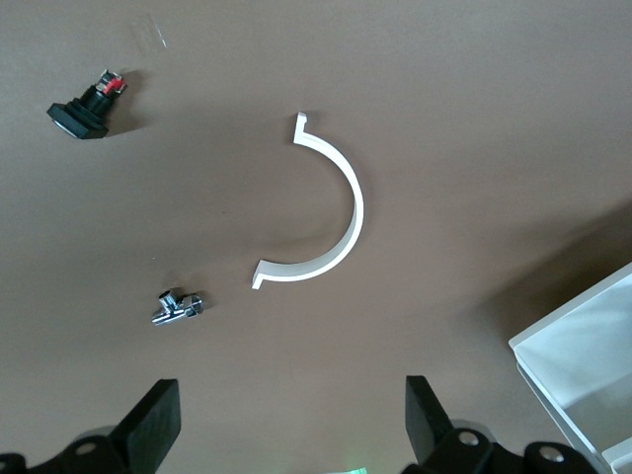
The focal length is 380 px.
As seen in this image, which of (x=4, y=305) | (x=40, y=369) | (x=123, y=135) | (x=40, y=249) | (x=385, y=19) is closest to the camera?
(x=385, y=19)

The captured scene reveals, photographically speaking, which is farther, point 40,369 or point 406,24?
point 40,369

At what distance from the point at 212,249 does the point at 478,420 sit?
45.9 centimetres

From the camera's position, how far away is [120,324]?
0.47 meters

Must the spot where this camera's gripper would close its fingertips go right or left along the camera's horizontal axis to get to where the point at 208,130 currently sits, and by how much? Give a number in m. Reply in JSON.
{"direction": "left", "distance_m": 0.096}

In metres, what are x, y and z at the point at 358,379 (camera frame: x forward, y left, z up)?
(0.518, -0.054, -0.188)

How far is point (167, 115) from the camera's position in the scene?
1.178ft

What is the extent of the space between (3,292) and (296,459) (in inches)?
18.09

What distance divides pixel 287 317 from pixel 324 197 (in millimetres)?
160

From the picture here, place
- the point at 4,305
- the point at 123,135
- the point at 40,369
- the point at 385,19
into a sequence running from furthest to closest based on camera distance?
1. the point at 40,369
2. the point at 4,305
3. the point at 123,135
4. the point at 385,19

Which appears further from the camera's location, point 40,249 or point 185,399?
point 185,399

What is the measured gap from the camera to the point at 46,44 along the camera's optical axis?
330 millimetres

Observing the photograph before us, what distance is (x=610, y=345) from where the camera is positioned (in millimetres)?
461

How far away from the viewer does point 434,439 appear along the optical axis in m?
0.11

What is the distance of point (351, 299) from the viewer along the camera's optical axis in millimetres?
459

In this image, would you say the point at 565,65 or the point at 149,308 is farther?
the point at 149,308

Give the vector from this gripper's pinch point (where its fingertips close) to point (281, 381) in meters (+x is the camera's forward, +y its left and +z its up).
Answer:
(0.351, 0.040, -0.127)

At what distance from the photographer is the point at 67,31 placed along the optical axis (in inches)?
12.82

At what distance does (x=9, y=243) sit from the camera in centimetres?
41.2

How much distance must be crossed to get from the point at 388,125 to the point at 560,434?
55.0 cm

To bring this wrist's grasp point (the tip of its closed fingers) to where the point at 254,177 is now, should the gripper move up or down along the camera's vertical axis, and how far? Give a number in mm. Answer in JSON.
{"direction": "up", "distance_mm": 127}

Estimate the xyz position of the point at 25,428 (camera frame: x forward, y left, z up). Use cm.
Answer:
(53.8, 41.6, -26.4)

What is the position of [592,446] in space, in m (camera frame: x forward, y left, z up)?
(0.383, -0.276, -0.207)

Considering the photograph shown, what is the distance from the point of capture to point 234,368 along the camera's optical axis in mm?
503

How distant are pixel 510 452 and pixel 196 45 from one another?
0.36 meters

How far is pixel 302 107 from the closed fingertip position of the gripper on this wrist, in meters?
0.27

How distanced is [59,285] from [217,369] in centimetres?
21.4
